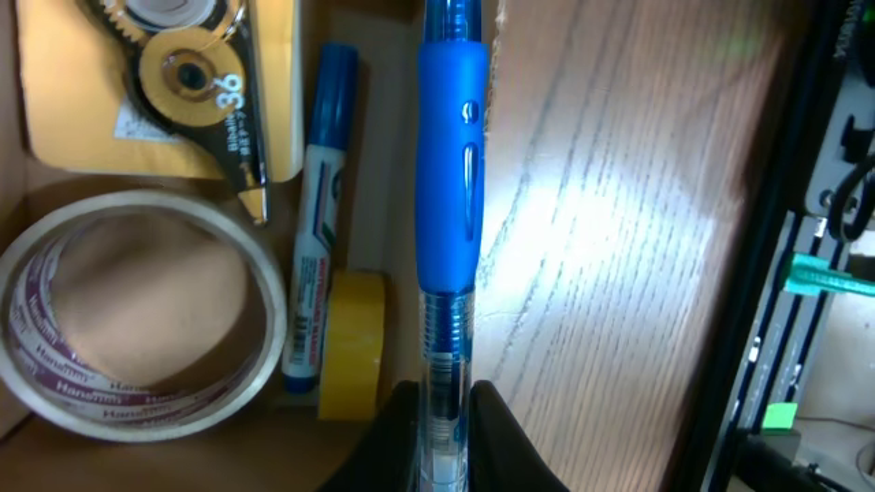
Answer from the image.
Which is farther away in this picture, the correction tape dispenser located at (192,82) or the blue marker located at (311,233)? The blue marker sits farther back.
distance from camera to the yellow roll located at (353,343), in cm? The yellow roll located at (353,343) sits about 15.3 centimeters away.
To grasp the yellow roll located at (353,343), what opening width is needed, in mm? Best guess: 20 millimeters.
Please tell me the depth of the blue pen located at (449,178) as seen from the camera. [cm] It's 7.3 centimeters away.
